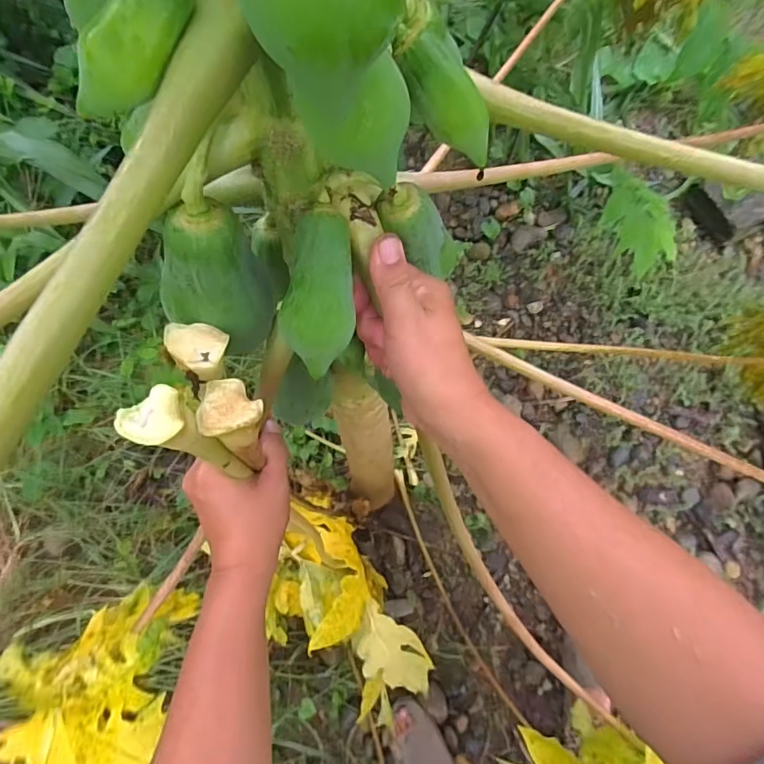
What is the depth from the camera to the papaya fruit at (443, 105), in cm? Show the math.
Edge pixels: (417, 38), (482, 170)
Physical size parallel to the image plane ~ 6.7 cm
Size in the image = sqrt((482 - 417)**2 + (170 - 38)**2) = 147 px
Focal length ~ 500 px
Distance = focal length * physical size / size in the image = 500 * 6.7 / 147 = 22.8 cm
